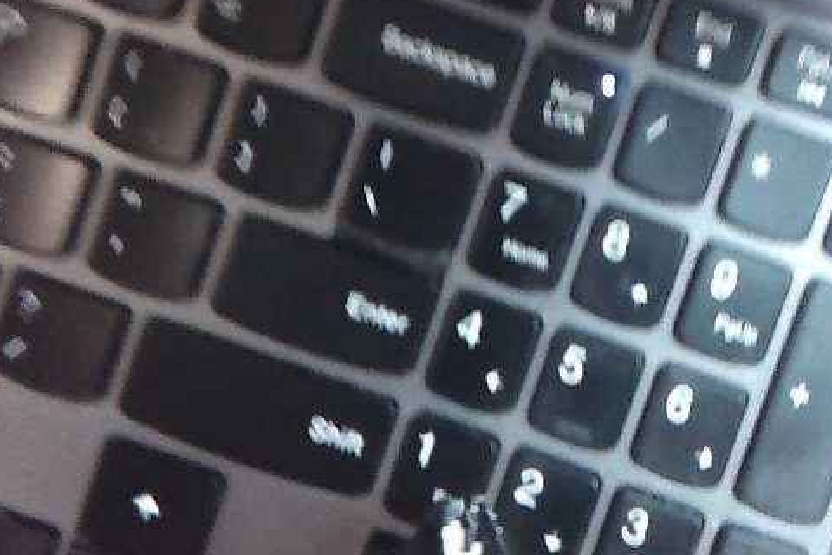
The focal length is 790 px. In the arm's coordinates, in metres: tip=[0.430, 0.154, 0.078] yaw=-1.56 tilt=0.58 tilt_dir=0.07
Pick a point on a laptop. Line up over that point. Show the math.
Laptop: at (510, 143)
Spot straight below the gripper: (472, 457)
Offset right in the picture ≈ 0.003 m
Offset up in the picture ≈ 0.045 m
Picture right, in the arm's axes = (cos(yaw), sin(yaw)) = (cos(-1.56), sin(-1.56)) = (0.011, -1.000)
Picture up, in the arm's axes = (-sin(yaw), cos(yaw)) = (1.000, 0.011)
Move = offset right · picture right + offset up · picture up = 0.003 · (0.011, -1.000) + 0.045 · (1.000, 0.011) = (0.045, -0.003) m
Target = tip + move = (0.430, 0.154) + (0.045, -0.003) = (0.475, 0.151) m
Length of the move = √(0.045² + (-0.003)²) = 0.045 m
Lined up to begin with (within 0.02 m)? 0.045 ≥ 0.02, so no
